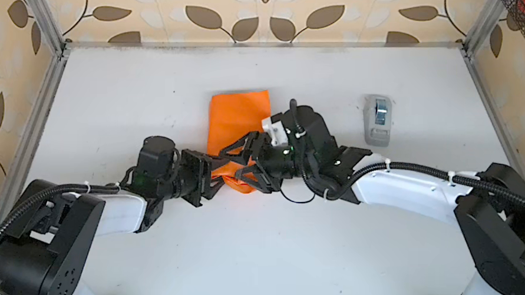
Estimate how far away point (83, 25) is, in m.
1.212
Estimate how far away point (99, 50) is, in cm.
123.1
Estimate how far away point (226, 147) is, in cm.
82.6
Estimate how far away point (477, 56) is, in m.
1.254
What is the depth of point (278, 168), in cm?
75.4
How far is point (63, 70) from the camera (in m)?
1.182
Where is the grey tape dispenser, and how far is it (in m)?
(376, 108), 1.021 m
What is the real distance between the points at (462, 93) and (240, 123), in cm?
60.6
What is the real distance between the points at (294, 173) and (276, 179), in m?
0.047
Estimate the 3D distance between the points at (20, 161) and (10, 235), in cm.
63.5
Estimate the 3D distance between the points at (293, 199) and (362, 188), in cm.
15.4
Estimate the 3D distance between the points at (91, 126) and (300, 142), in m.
0.590
